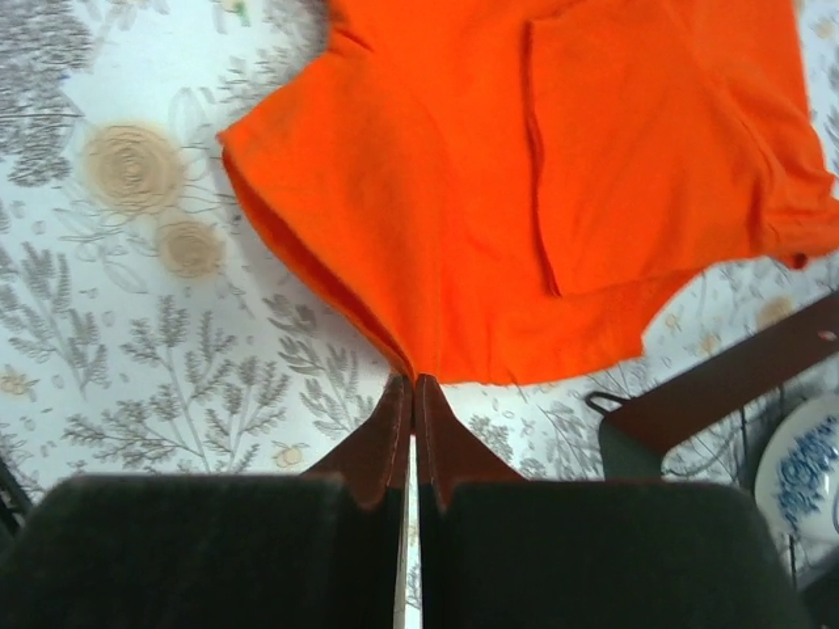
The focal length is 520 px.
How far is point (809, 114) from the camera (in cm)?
34.9
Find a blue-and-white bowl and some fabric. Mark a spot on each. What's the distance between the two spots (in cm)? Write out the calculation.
Blue-and-white bowl: at (796, 484), depth ≈ 36.0 cm
Fabric: at (496, 180), depth ≈ 28.7 cm
Offset across the image ≈ 29.6 cm
Depth offset = 36.0 − 28.7 = 7.3 cm
Total distance = √(offset across the image² + depth offset²) = √(29.6² + 7.3²) = 30.5 cm
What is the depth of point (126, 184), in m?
0.231
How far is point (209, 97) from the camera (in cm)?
23.6
